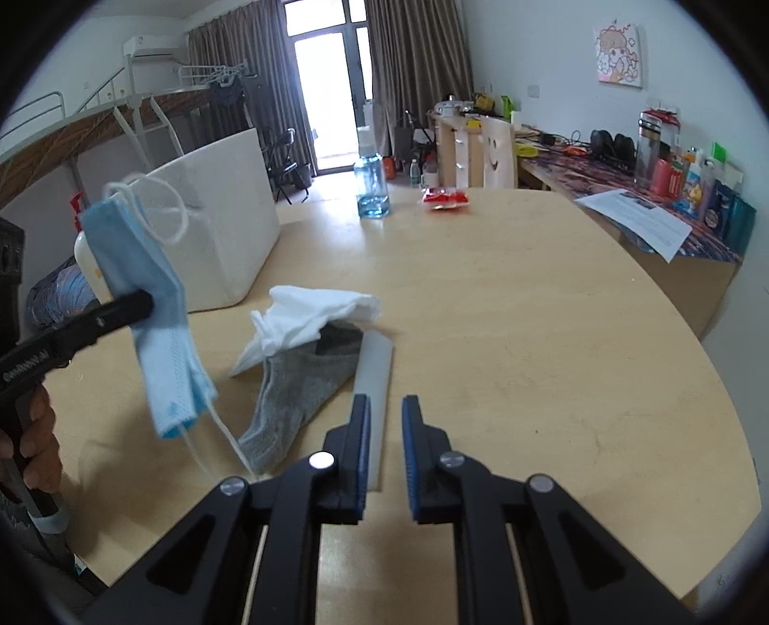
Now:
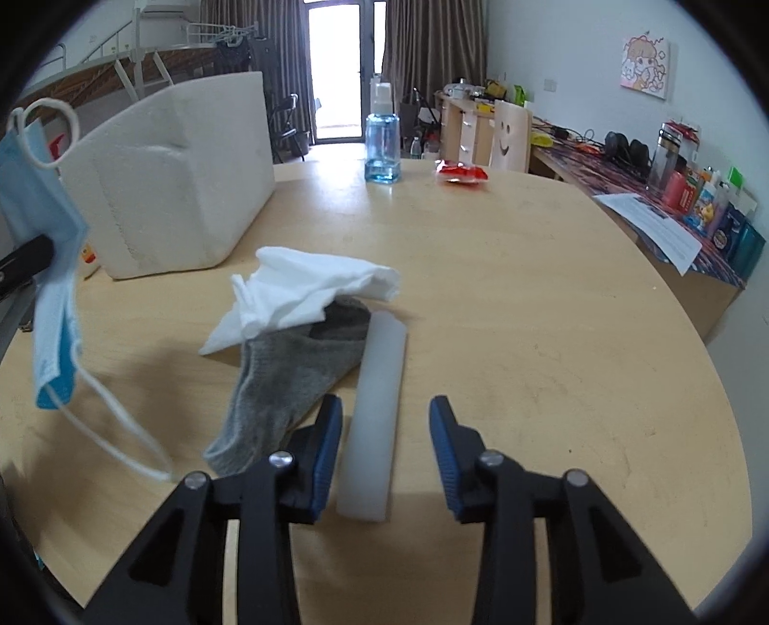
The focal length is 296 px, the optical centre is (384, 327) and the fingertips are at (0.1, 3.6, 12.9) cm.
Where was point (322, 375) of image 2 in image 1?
[326, 383]
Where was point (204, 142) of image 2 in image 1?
[215, 201]
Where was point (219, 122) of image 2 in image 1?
[226, 182]
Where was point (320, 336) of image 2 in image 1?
[323, 353]
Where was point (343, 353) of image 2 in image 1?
[341, 365]
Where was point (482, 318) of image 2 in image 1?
[461, 329]
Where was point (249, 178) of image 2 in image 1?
[255, 227]
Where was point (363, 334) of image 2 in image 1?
[357, 350]
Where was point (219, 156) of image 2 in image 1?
[230, 212]
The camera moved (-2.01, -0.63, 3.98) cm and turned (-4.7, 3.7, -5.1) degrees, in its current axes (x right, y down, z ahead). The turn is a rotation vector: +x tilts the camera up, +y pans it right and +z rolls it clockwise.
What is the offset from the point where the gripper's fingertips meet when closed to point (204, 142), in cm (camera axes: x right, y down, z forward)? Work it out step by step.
Match in image 1: (215, 201)
Lens distortion: too large to triangulate
Depth ≈ 15.7 cm
Right of the camera ≈ -13.5 cm
Down from the camera ≈ -13.9 cm
From the fingertips = (right, down, depth) - fingertips = (-13.5, -13.9, 15.7) - (0.1, 3.6, 12.9) = (-13.6, -17.5, 2.8) cm
Between the fingers? no
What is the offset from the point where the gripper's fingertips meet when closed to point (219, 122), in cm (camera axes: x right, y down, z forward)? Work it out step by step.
Match in image 1: (226, 182)
Lens distortion: too large to triangulate
Depth ≈ 16.7 cm
Right of the camera ≈ -13.4 cm
Down from the camera ≈ -16.6 cm
From the fingertips = (right, down, depth) - fingertips = (-13.4, -16.6, 16.7) - (0.1, 3.6, 12.9) = (-13.5, -20.2, 3.8) cm
Between the fingers? no
